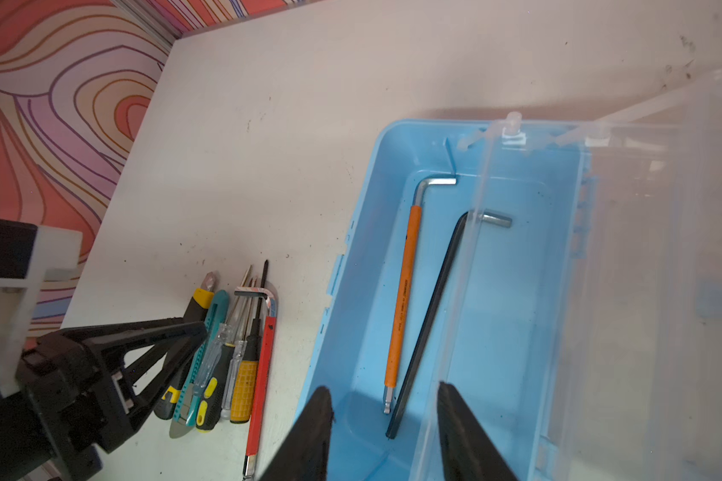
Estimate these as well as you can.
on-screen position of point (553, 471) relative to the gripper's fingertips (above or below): below
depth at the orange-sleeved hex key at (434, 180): 29 cm
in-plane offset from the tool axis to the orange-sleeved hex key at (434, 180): right: 6 cm, up: 1 cm
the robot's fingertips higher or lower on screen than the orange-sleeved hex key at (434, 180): lower
